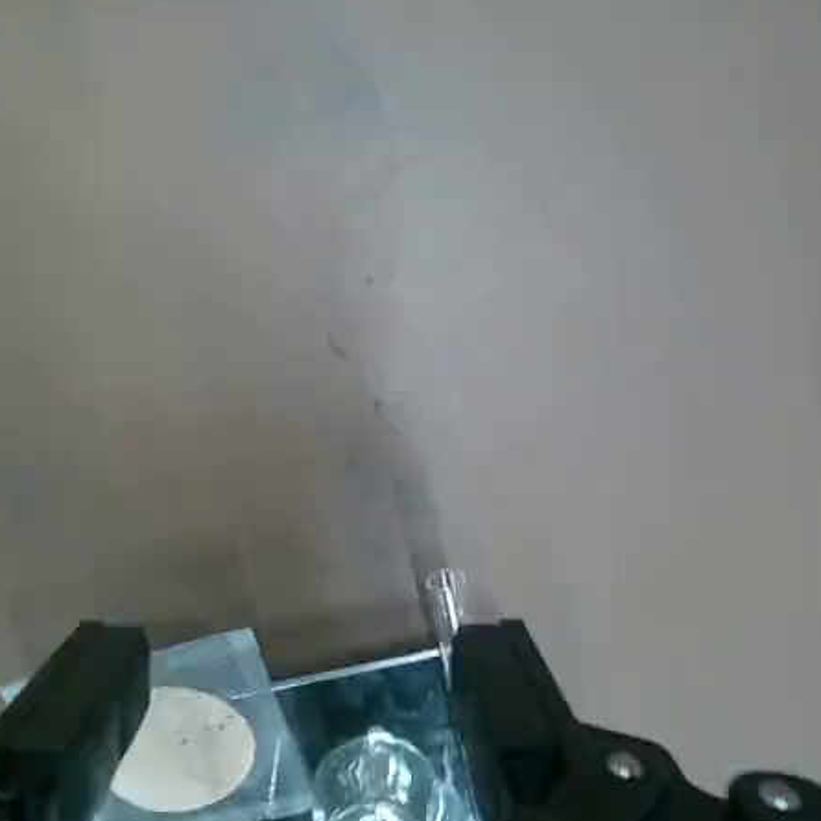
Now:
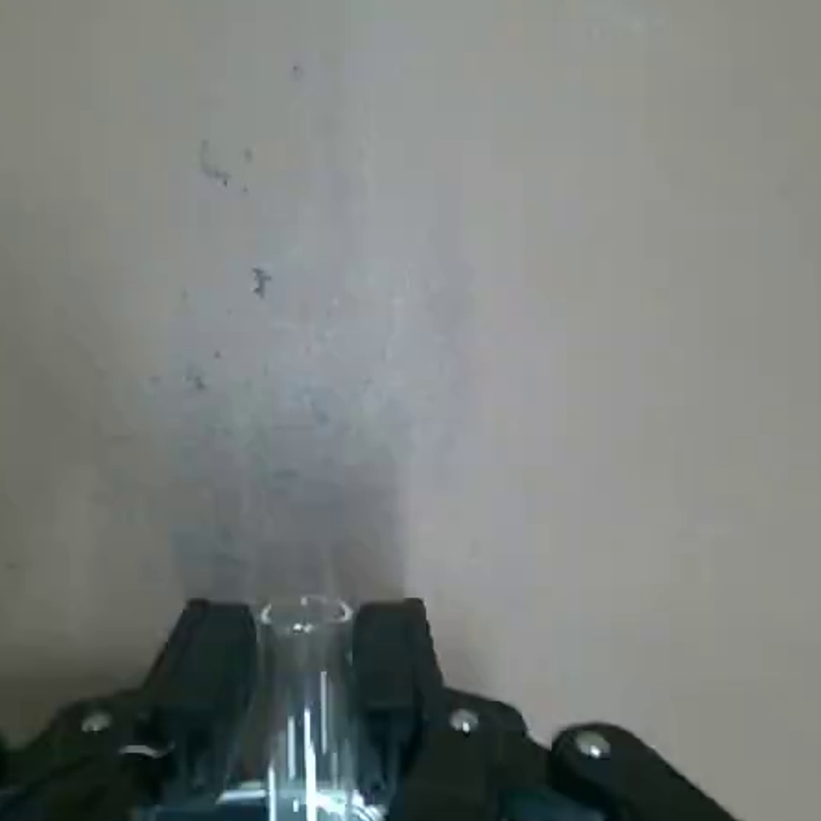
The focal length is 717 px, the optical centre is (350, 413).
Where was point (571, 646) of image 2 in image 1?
[571, 560]
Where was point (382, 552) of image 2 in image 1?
[468, 532]
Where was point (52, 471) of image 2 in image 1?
[296, 525]
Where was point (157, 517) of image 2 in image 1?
[353, 537]
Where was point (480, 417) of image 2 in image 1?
[506, 455]
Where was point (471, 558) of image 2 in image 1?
[513, 527]
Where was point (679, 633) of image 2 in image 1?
[628, 544]
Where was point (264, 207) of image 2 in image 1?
[370, 366]
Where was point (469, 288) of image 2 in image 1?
[489, 386]
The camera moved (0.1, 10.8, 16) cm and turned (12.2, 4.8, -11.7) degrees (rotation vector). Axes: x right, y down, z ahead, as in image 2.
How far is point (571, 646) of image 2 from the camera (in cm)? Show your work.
Match in image 1: (571, 560)
Lens distortion: small
With the camera's turn undone = (571, 560) rotated by (-12.2, -4.8, 11.7) degrees = (469, 762)
Shift in y = 762 − 646 = 116 px
Pixels from centre = 762 − 413 = 349 px
Depth = (focal length × move down − pixels from centre × move ahead) / shift = (717 × 10.8 − 349 × 16) / 116 = (7743.6 − 5584) / 116 = 2159.6 / 116 = 18.6 cm
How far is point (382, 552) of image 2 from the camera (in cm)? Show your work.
Match in image 1: (468, 532)
Lens distortion: small
With the camera's turn undone = (468, 532) rotated by (-12.2, -4.8, 11.7) degrees = (369, 711)
Shift in y = 711 − 552 = 159 px
Pixels from centre = 711 − 413 = 298 px
Depth = (focal length × move down − pixels from centre × move ahead) / shift = (717 × 10.8 − 298 × 16) / 159 = (7743.6 − 4768) / 159 = 2975.6 / 159 = 18.7 cm
